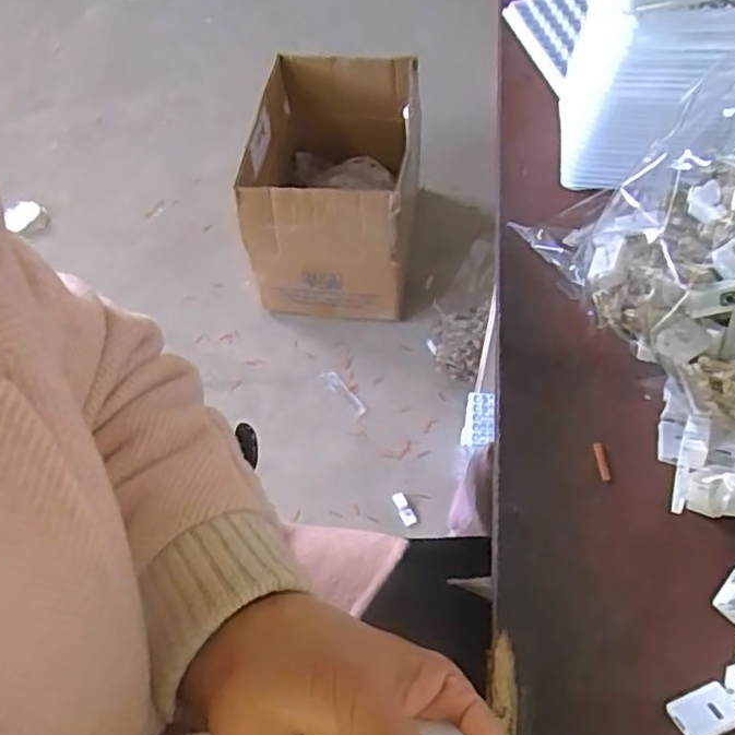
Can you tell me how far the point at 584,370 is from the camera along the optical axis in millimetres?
412

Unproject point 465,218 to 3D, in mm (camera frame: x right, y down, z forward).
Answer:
(223, -337, 1564)

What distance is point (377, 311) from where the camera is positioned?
1.30 meters

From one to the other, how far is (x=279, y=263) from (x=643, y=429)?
888mm

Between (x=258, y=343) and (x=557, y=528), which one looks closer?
(x=557, y=528)

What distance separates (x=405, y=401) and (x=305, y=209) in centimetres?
38.0

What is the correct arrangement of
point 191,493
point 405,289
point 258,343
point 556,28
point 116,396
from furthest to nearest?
point 405,289, point 258,343, point 556,28, point 116,396, point 191,493

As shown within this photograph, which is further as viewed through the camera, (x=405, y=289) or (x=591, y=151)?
(x=405, y=289)

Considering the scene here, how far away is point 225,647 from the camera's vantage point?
0.25 metres

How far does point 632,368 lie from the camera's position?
407 millimetres

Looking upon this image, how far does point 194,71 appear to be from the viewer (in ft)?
6.27

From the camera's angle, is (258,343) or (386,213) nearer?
(386,213)

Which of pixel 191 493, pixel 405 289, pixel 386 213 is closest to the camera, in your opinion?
pixel 191 493

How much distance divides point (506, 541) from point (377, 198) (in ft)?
2.62

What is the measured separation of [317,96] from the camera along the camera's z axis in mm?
1332

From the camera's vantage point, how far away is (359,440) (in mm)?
1199

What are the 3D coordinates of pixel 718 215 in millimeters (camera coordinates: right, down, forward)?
(193, -84, 384)

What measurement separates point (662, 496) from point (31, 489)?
307 mm

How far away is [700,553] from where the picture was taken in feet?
1.14

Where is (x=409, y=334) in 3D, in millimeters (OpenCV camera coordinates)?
(78, -62, 1298)

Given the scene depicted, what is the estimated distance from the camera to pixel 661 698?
0.32 m

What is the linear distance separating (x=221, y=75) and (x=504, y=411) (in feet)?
5.82

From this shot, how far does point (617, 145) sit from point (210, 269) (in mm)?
1069
